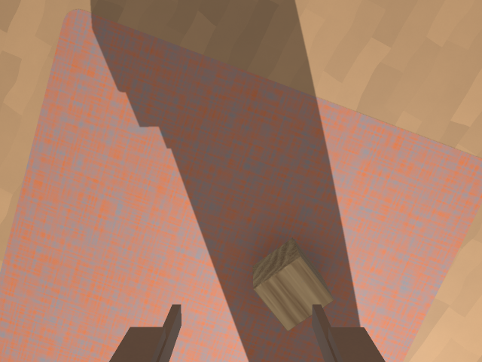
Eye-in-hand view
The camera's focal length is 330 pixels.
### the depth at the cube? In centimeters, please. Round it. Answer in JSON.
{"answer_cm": 24}

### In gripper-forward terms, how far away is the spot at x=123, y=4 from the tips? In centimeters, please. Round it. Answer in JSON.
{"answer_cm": 11}

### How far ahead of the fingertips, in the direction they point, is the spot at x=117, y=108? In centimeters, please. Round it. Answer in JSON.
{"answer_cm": 11}

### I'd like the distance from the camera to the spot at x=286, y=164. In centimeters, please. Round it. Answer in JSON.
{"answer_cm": 26}

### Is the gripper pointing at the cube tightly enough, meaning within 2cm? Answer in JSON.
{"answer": false}

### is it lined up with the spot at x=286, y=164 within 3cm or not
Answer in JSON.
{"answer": false}

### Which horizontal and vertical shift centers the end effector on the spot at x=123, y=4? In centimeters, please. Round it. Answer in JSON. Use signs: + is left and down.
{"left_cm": 9, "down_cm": -18}

